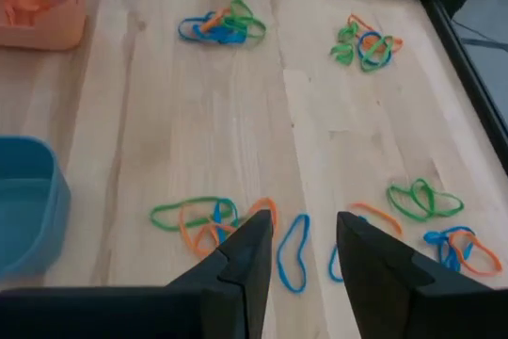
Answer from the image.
> Starting from the centre of the picture, which direction leads away from the blue basket at (22, 188), right or left?
right
> If the orange basket at (46, 32) were dragged vertically to the bottom of the photo, would the bottom-left quarter contain it?
yes
> Would the right arm have the shorter reach to the blue basket at (22, 188), if arms stood at the photo's left and right edges?
no
> Before grasping, the arm should get the orange basket at (46, 32) into the image centre. Should the camera yaw left or right?
left
